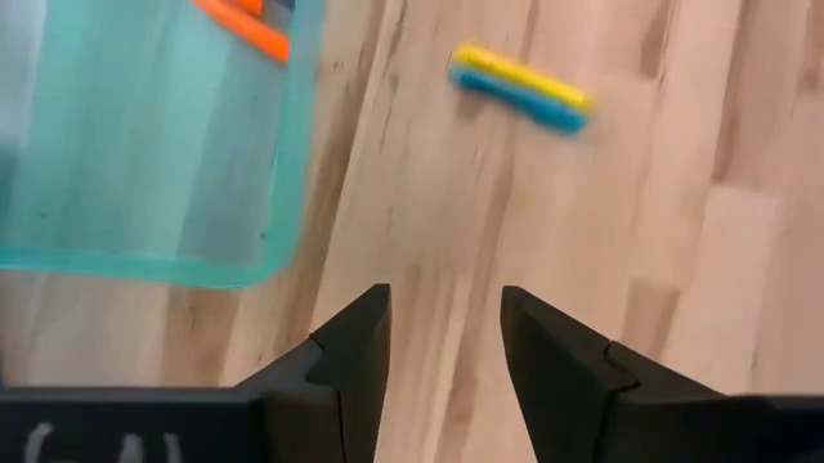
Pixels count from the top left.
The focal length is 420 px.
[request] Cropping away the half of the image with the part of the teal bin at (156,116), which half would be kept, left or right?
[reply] right
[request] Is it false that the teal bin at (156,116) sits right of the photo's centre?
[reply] yes
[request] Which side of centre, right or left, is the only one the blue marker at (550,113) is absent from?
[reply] left
